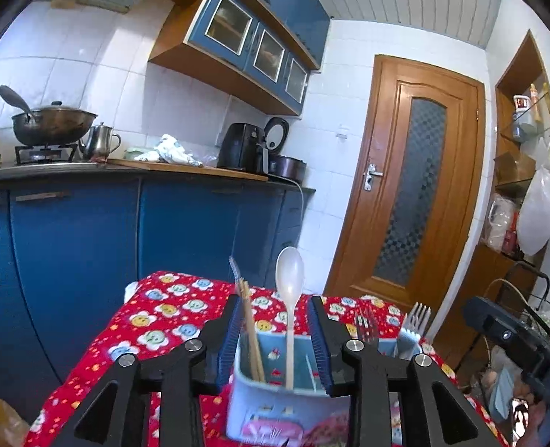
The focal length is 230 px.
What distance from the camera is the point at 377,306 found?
47.6 cm

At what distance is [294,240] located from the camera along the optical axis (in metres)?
1.614

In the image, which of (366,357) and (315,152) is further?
(315,152)

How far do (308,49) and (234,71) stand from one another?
686 mm

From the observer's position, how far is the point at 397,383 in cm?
5.8

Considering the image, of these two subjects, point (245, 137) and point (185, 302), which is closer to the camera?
point (185, 302)

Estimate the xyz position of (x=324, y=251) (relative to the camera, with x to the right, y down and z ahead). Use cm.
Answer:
(35.2, 19.3, 159.8)

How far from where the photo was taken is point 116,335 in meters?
0.226

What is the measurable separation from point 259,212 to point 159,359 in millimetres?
1045

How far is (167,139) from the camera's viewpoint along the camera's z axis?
71.2 centimetres

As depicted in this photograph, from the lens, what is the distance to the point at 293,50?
122.5cm

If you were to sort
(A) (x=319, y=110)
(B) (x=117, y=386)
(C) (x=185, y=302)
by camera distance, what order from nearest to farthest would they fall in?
(B) (x=117, y=386) < (C) (x=185, y=302) < (A) (x=319, y=110)

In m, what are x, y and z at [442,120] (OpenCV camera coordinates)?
(1.095, -0.713, 1.107)

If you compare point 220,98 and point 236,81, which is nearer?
point 236,81

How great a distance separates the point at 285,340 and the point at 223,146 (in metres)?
1.224

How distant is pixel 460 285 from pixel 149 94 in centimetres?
204.8

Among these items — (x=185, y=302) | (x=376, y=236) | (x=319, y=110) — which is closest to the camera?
(x=185, y=302)

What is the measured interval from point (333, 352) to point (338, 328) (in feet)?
0.053

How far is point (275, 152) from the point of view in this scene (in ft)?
5.380

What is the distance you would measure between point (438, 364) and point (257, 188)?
0.936 m

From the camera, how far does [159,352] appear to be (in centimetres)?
23.2

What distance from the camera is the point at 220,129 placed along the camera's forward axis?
135.9cm

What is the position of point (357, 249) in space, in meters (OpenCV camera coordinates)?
(0.547, 0.165, 1.459)
